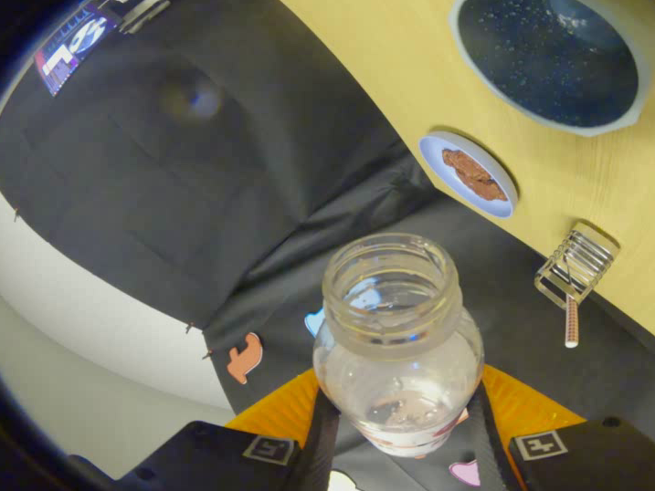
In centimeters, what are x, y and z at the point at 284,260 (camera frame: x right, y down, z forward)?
(-20.6, 8.0, 141.0)

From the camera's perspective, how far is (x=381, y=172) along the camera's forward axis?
3.818 feet

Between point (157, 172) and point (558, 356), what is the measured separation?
1394 mm

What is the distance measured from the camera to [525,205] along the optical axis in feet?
1.335

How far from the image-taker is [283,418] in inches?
3.68

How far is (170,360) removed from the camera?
6.336ft

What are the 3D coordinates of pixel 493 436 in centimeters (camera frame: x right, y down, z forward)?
(4.6, 7.0, 6.5)

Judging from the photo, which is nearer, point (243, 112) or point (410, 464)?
point (410, 464)

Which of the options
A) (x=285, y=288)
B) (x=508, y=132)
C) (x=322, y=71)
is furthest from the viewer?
(x=285, y=288)

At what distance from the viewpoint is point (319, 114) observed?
101.3 centimetres

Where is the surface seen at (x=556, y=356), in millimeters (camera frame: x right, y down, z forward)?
(504, 302, 492)

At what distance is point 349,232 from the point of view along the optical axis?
1.180 m

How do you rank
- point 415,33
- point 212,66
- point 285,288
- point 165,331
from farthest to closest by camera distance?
1. point 165,331
2. point 285,288
3. point 212,66
4. point 415,33

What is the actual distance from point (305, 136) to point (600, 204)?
1023 millimetres

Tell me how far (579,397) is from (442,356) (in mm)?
692

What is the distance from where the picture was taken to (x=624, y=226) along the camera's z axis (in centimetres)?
20.6

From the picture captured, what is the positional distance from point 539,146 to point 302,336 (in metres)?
1.075

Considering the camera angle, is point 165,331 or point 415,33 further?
point 165,331

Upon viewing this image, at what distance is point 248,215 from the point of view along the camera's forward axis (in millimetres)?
1274

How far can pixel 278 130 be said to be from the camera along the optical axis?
1.016m

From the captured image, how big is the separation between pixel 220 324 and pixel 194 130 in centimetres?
118.6

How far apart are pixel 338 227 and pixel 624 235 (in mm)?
1067

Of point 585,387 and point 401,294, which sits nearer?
point 401,294
